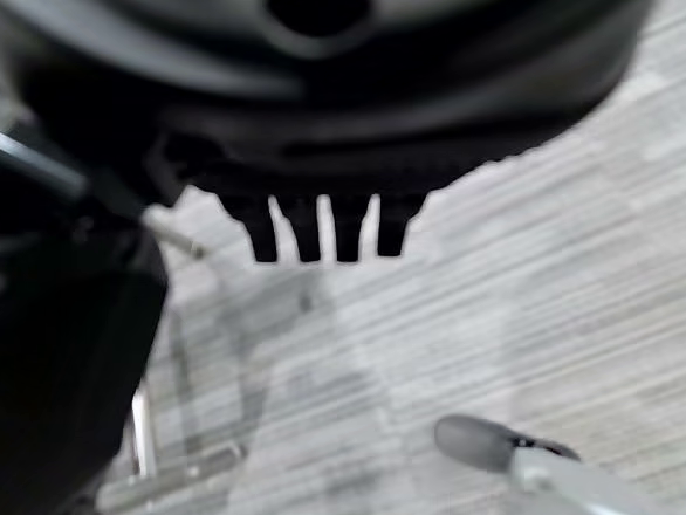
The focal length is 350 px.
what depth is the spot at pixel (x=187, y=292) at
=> I'd say 80 cm.
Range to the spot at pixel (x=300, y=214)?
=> 11 cm, roughly.
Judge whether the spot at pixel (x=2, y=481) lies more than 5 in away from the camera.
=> no
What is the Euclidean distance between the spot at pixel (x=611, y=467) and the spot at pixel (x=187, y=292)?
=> They're about 82 cm apart.
